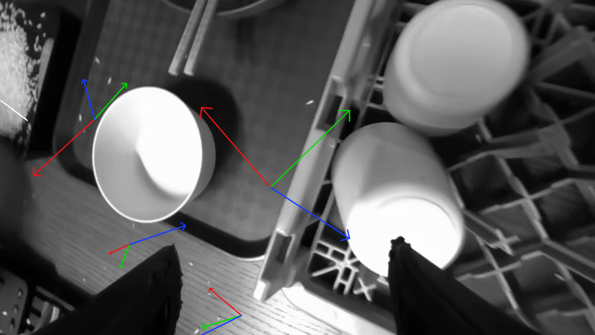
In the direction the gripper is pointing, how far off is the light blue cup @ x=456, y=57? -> roughly 0.084m
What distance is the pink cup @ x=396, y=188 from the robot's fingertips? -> roughly 0.094m
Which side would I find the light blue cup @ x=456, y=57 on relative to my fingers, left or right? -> right
